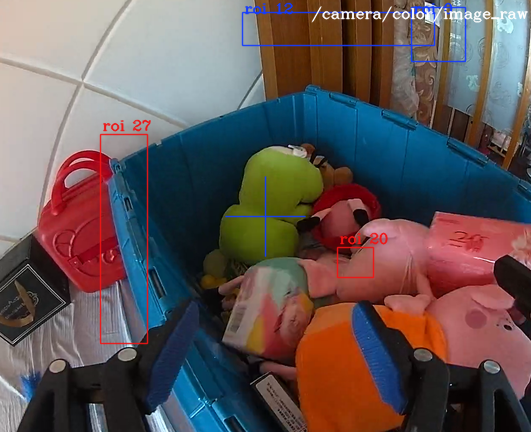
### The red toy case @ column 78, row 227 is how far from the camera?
16.3 in

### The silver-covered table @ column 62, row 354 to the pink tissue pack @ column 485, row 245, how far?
29.2 in

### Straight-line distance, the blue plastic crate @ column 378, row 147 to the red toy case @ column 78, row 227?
22.3 in

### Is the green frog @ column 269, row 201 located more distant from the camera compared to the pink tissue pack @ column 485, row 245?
yes

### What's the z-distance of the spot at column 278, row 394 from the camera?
5.9 in

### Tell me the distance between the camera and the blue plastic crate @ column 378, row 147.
15.5 in

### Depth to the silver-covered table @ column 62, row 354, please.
15.7 in

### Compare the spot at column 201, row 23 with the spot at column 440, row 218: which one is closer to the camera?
the spot at column 440, row 218

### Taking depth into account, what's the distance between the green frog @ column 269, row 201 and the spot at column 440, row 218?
10.4 in

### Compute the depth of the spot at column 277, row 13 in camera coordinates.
18.8 in

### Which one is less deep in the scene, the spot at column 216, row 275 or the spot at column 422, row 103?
the spot at column 216, row 275

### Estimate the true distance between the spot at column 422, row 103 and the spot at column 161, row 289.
45.5 in

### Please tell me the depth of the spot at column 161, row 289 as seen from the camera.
6.5 in

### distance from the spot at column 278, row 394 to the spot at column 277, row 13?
26.9 in

